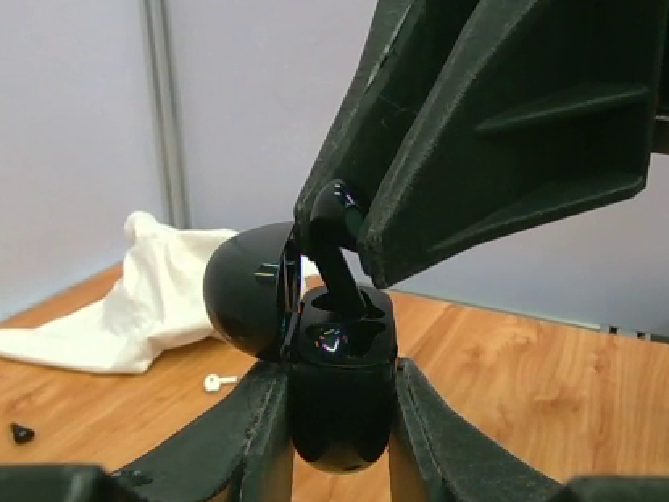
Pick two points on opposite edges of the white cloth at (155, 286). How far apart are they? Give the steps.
Physical span ≈ 22.3 cm
Edge pixels: (51, 366), (229, 230)
Span in pixels = sqrt((229 - 51)^2 + (366 - 230)^2) = 224 px
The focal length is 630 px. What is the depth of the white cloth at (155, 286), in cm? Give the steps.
Distance = focal length * physical span / span in pixels = 630 * 22.3 / 224 = 62.7 cm
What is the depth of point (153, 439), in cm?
52.3
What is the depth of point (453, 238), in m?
0.132
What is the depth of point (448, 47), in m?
0.146
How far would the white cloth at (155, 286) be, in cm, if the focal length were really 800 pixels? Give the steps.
Distance = focal length * physical span / span in pixels = 800 * 22.3 / 224 = 79.6 cm
